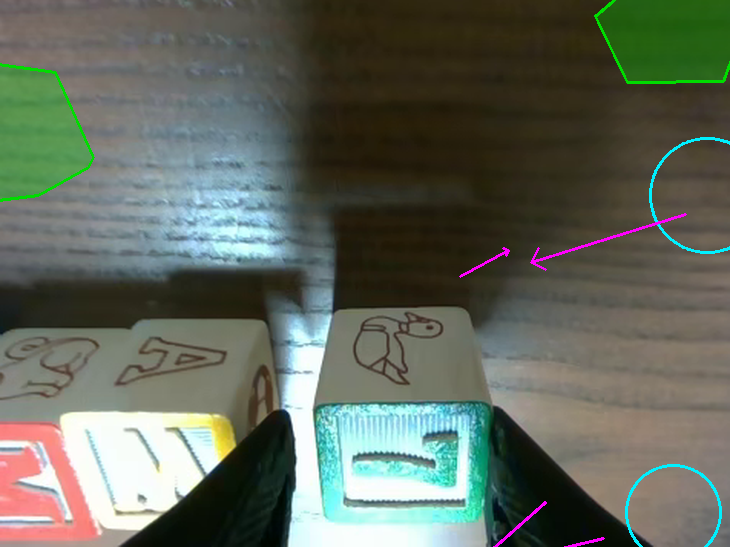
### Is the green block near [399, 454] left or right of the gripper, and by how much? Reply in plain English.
Roughly 0.4 cm right for the green block near [399, 454].

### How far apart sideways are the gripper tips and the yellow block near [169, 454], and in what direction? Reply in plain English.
3.7 cm left, more or less.

